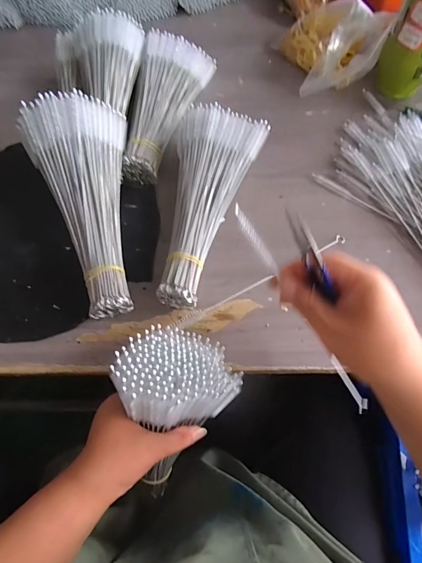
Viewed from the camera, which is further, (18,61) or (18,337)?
(18,61)

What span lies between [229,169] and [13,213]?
0.916 ft

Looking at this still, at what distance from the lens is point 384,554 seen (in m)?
0.400

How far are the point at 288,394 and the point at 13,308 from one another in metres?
0.374

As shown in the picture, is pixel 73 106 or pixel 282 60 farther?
pixel 282 60

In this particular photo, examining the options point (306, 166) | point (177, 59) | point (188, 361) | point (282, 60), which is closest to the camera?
point (188, 361)

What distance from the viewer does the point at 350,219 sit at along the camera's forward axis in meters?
0.435

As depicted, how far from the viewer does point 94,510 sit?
0.954 feet

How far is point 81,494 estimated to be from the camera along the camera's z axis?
28.4cm

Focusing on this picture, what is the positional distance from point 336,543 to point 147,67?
2.120ft

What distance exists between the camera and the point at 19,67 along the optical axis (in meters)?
0.603

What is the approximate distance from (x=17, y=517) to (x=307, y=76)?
0.647m

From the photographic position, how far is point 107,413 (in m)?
0.332

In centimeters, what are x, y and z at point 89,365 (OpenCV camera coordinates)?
(-12.9, 8.9, 37.2)

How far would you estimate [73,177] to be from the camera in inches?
15.12

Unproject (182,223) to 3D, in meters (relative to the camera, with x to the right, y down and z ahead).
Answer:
(-0.032, -0.065, 0.391)

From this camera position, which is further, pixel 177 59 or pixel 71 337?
pixel 177 59

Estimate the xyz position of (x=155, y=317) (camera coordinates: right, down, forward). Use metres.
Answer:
(-0.061, 0.040, 0.386)

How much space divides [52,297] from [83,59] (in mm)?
342

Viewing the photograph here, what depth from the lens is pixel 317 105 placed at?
20.86 inches

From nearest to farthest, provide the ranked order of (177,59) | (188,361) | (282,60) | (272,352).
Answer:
1. (188,361)
2. (272,352)
3. (177,59)
4. (282,60)

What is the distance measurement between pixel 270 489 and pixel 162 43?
0.635 metres

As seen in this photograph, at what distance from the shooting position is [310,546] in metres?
0.336
